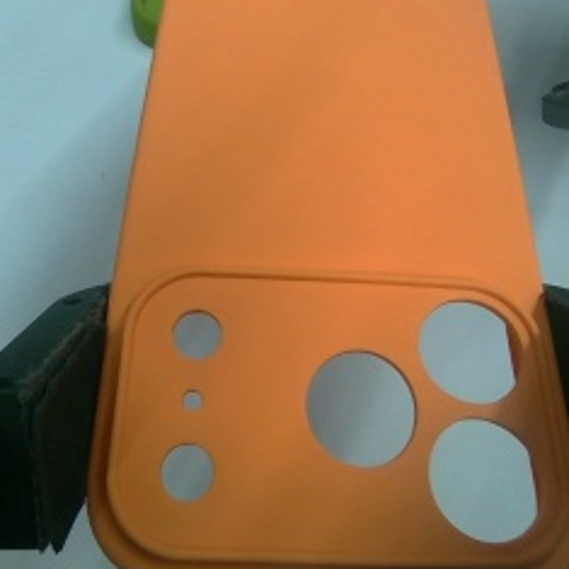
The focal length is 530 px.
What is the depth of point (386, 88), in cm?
9.8
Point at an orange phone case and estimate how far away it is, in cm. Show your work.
Pixel: (325, 214)
Edge pixels: (115, 279), (538, 279)
Size in pixels = 538 - 115 = 423 px
Real size: about 6.8 cm
Distance = focal length * real size / size in pixels = 530 * 6.8 / 423 = 8.5 cm
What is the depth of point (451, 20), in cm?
10.4
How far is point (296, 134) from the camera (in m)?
0.094
